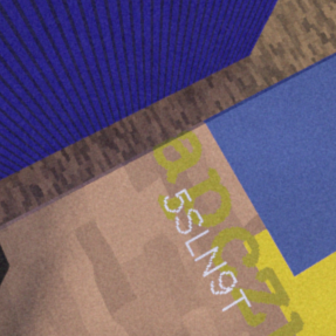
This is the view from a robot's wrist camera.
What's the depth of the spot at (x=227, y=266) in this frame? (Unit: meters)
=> around 0.152m
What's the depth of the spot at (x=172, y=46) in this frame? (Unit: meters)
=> around 0.814m
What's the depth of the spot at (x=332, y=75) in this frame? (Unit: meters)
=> around 0.171m
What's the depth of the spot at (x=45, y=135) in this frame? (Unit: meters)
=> around 0.896m
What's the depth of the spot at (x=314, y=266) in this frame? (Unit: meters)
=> around 0.153m
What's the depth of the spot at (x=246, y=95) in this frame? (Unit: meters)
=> around 1.090m
